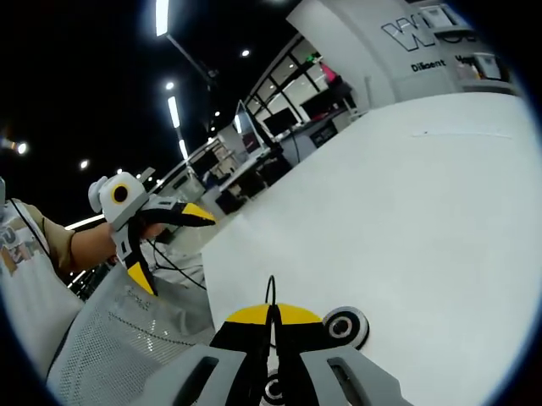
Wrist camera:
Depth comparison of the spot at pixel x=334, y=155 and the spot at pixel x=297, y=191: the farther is the spot at pixel x=334, y=155.
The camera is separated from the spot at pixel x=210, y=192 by 337.0 cm.
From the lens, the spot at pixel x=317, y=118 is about 200.1 cm away.
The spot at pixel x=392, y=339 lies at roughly 9.1 cm from the camera.
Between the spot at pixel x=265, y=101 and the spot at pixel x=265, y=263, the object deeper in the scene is the spot at pixel x=265, y=101.
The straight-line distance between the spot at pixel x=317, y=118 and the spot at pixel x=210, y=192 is 238.9 cm.
